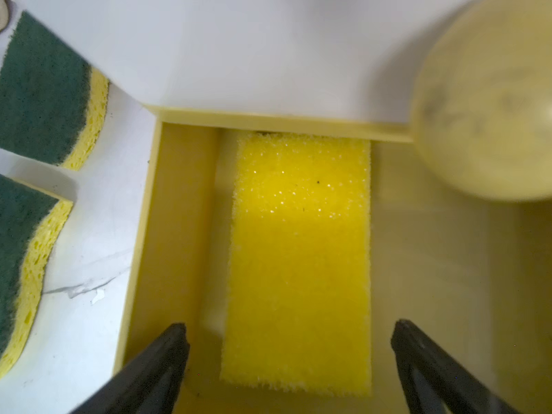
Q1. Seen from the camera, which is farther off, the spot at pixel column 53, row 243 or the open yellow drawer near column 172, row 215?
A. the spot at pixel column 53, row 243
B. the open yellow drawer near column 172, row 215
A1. A

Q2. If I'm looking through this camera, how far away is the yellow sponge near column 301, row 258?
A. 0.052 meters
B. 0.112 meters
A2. B

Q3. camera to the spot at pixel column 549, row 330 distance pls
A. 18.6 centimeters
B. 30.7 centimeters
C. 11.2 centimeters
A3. C

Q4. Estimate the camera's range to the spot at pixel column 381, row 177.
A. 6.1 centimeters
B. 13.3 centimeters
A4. B

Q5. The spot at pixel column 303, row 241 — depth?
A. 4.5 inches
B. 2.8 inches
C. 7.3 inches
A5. A

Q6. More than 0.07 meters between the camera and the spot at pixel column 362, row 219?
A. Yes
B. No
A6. A

